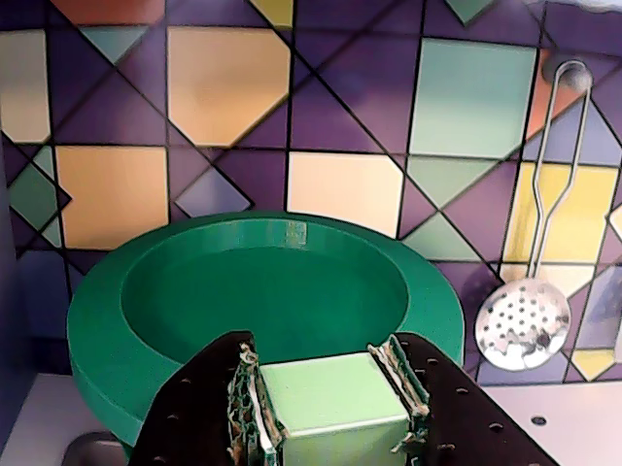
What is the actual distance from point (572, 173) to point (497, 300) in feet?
0.254

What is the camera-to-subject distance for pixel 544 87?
1.011ft

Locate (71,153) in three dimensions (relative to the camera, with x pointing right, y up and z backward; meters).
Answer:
(-0.128, 0.037, -0.304)

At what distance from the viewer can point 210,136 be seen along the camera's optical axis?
0.999 ft

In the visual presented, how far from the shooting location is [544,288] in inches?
13.33

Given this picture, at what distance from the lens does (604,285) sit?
36.0cm

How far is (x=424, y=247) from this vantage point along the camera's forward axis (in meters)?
0.337

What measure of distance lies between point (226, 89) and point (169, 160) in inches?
1.78

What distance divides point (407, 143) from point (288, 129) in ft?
0.193

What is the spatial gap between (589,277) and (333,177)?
0.160 metres

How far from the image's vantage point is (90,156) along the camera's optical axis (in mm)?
305

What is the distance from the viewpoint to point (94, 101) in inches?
11.62

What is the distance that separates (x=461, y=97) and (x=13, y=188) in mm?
227

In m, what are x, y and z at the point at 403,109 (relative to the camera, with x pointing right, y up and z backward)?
(0.034, 0.058, -0.306)

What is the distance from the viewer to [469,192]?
32.6cm

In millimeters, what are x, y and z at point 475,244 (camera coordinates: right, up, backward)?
(76, -8, -339)

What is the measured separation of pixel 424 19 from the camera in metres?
0.291
